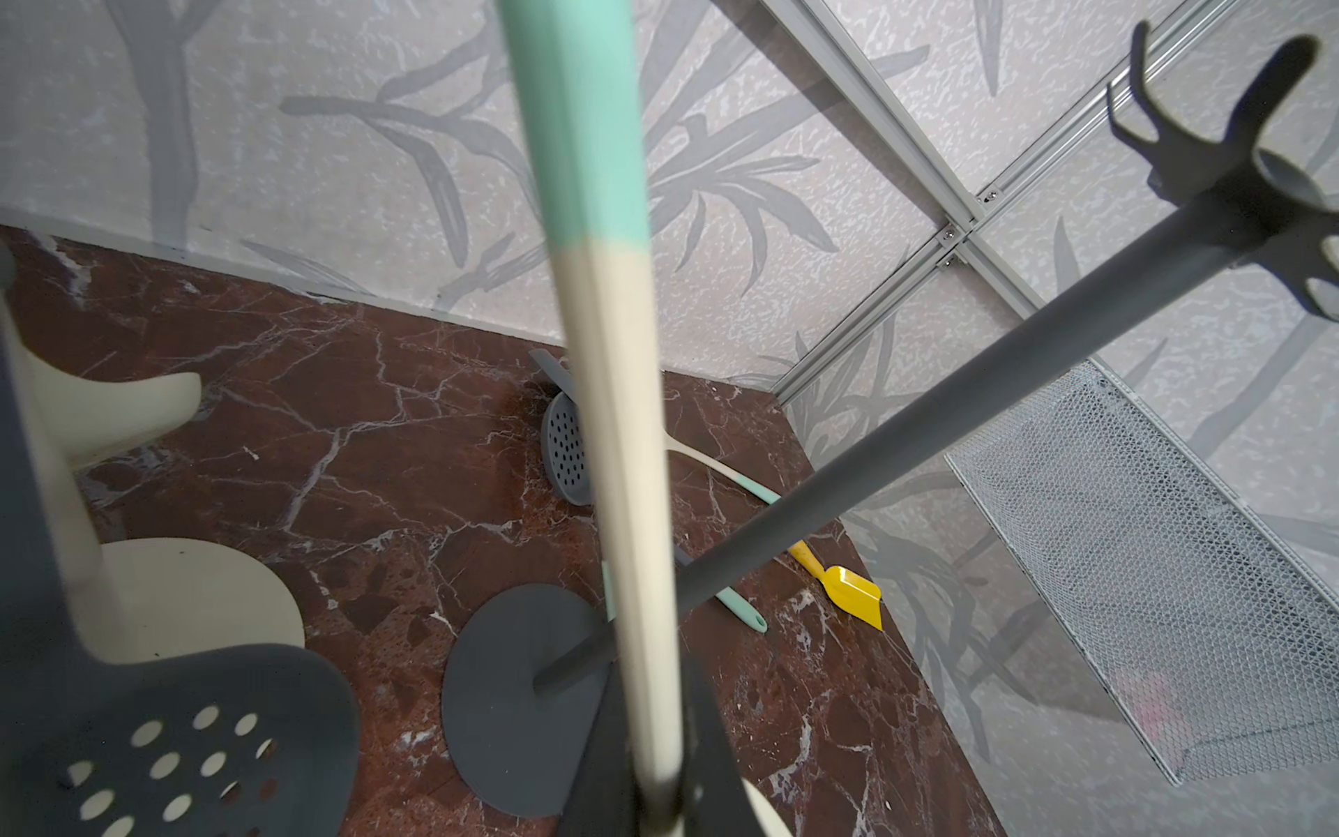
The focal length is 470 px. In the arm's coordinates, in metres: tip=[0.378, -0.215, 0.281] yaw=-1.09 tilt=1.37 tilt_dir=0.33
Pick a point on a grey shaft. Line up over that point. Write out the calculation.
Grey shaft: pixel (1206, 234)
Going straight down, the gripper lands: below the picture
Offset right in the picture ~ 0.080 m
Offset up in the picture ~ 0.081 m
Picture right, in the arm's axes = (cos(yaw), sin(yaw)) = (cos(-1.09), sin(-1.09)) = (0.462, -0.887)
Picture up, in the arm's axes = (-sin(yaw), cos(yaw)) = (0.887, 0.462)
Move = offset right * picture right + offset up * picture up = 0.080 * (0.462, -0.887) + 0.081 * (0.887, 0.462) = (0.109, -0.034) m
New position = tip + move = (0.378, -0.215) + (0.109, -0.034) = (0.487, -0.249) m
Distance to move = sqrt(0.109**2 + (-0.034)**2) = 0.114 m
Already lined up (within 0.02 m)? 0.114 >= 0.02, so no
